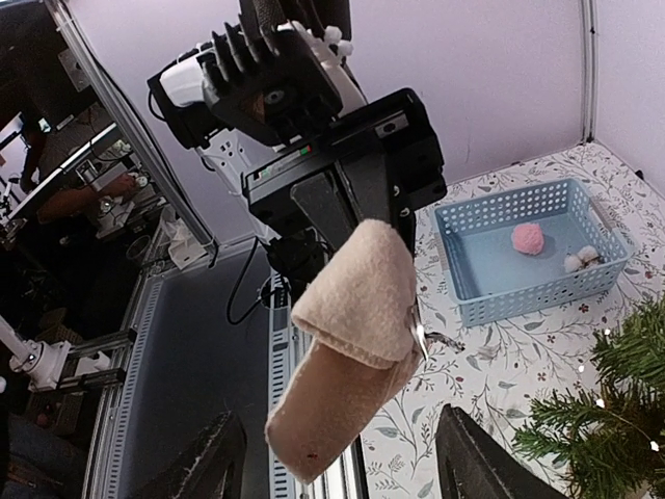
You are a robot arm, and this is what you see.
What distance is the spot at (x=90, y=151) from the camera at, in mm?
705 millimeters.
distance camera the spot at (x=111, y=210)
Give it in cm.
118.4 centimeters.
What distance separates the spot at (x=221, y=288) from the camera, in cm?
77.1 centimeters.
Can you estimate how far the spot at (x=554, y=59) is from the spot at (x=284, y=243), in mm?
716 millimeters.
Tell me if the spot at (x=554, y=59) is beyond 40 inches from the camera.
No.
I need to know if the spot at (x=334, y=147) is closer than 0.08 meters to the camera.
No.
